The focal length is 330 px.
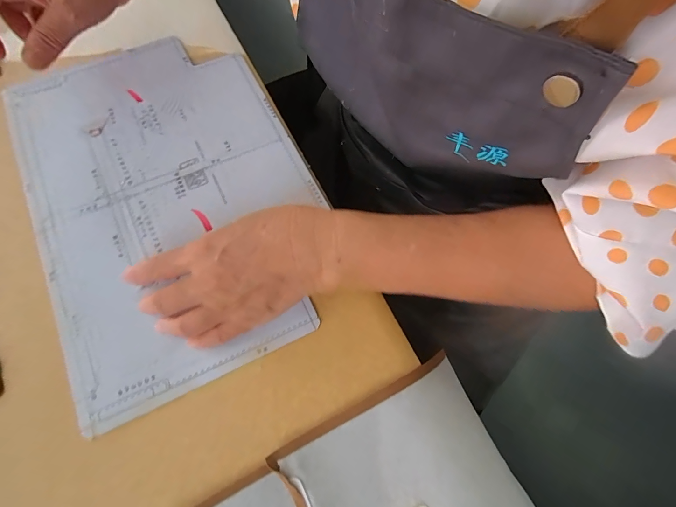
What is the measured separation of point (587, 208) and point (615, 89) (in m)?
0.08

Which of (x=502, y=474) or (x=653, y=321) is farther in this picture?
(x=502, y=474)

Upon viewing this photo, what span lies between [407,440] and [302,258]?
0.524 ft

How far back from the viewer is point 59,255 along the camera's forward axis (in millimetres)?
276

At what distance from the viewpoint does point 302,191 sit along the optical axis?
317 millimetres

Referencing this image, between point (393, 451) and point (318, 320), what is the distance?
0.11 meters

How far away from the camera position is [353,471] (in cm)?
23.5

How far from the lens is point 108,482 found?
0.23 metres

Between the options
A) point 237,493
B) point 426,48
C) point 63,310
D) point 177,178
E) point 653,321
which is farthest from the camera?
point 177,178

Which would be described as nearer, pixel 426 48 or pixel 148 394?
pixel 426 48

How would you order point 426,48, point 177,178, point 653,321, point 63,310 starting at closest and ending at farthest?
point 426,48 < point 653,321 < point 63,310 < point 177,178

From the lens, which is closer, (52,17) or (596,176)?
(596,176)

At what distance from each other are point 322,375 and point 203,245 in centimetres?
13.5

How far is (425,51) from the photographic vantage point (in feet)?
0.53

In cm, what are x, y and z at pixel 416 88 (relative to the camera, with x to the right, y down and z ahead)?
(4.4, -9.3, 18.6)

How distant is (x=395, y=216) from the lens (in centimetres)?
22.2

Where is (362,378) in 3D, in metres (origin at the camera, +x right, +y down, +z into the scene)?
(0.020, 0.101, 0.261)

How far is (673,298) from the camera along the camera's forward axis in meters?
0.18

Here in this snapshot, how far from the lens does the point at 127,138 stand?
324 mm

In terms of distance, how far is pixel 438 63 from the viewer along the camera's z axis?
0.16 metres

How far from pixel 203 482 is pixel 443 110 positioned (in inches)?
11.53

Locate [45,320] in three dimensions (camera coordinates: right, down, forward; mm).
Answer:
(-243, 56, 266)

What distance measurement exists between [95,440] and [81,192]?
0.694ft
